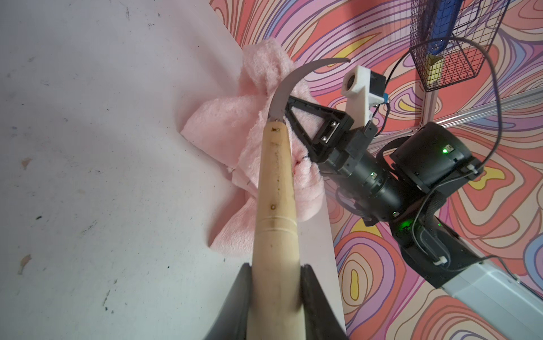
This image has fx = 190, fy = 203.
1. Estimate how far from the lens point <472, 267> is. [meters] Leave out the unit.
0.214
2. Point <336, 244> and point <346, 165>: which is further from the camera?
point <336, 244>
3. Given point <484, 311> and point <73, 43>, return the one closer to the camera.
point <73, 43>
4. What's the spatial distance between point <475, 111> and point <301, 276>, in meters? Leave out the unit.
1.002
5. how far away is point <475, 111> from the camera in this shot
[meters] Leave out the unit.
0.708
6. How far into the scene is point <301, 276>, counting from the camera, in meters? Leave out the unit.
0.083
